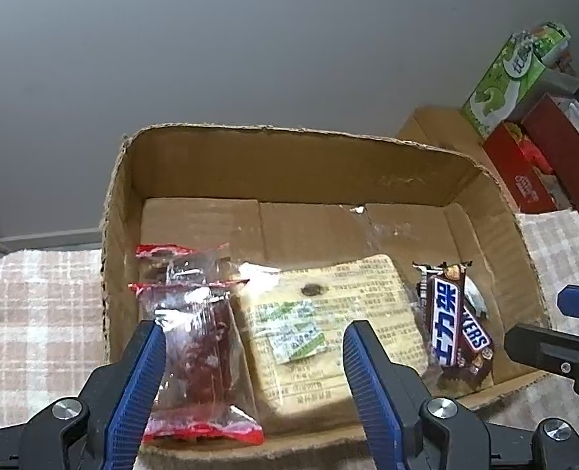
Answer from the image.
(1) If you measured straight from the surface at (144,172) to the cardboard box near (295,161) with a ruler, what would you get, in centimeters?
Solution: 9.5 cm
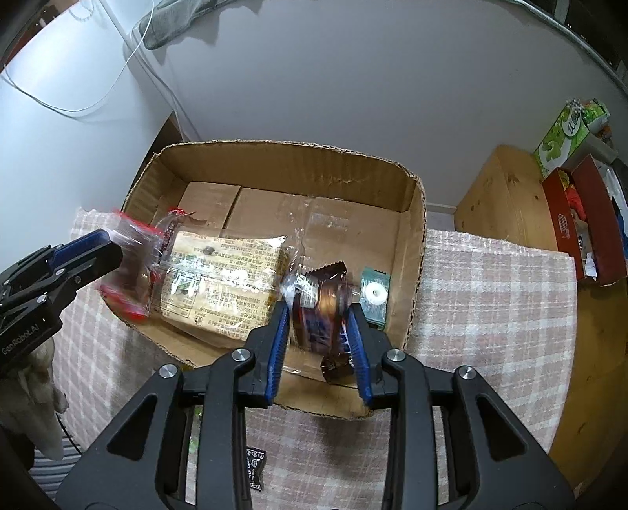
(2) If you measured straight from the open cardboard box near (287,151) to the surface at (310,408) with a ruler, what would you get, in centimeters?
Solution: 18.1 cm
